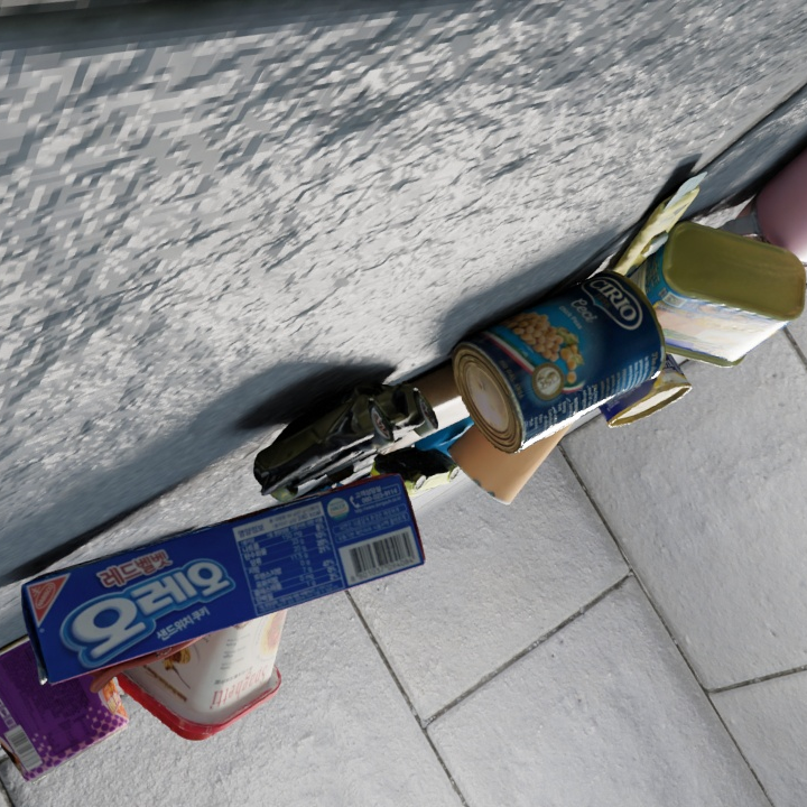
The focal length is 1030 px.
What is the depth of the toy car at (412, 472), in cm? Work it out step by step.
Edge pixels: (372, 476), (448, 455)
True span ≈ 7.2 cm
Apparent span = sqrt((448 - 372)^2 + (476 - 455)^2) = 79 px
Depth = focal length * true span / apparent span = 1030 * 7.2 / 79 = 93.9 cm
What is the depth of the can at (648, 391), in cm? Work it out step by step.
Edge pixels: (608, 425), (681, 370)
True span ≈ 8.5 cm
Apparent span = sqrt((681 - 608)^2 + (425 - 370)^2) = 91 px
Depth = focal length * true span / apparent span = 1030 * 8.5 / 91 = 96.2 cm
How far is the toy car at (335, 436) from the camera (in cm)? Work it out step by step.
Edge pixels: (261, 493), (425, 397)
True span ≈ 10.0 cm
Apparent span = sqrt((425 - 261)^2 + (493 - 397)^2) = 190 px
Depth = focal length * true span / apparent span = 1030 * 10.0 / 190 = 54.2 cm
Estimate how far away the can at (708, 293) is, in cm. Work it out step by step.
Edge pixels: (630, 279), (806, 279)
True span ≈ 11.6 cm
Apparent span = 806 - 630 = 176 px
Depth = focal length * true span / apparent span = 1030 * 11.6 / 176 = 67.9 cm
